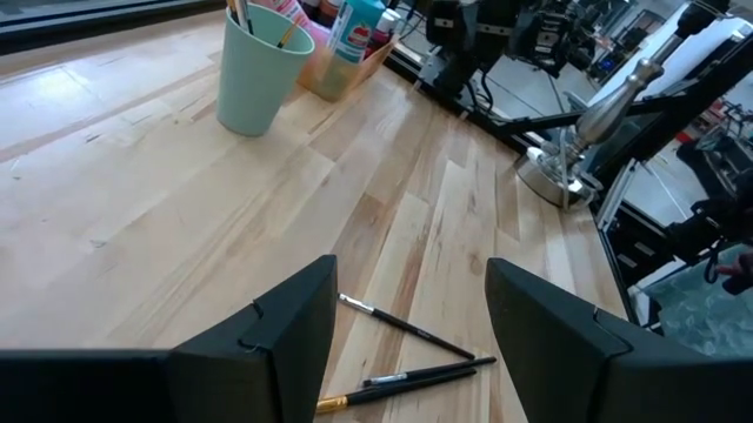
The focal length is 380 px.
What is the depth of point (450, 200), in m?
0.513
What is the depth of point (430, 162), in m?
0.558
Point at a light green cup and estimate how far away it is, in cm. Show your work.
Pixel: (260, 71)
Edges: (222, 67), (298, 75)
Apparent size = √((298 − 222)² + (75 − 67)²) = 76 px
Physical size ≈ 6.9 cm
Depth = focal length × physical size / apparent size = 380 × 6.9 / 76 = 34.5 cm
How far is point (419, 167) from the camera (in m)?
0.535
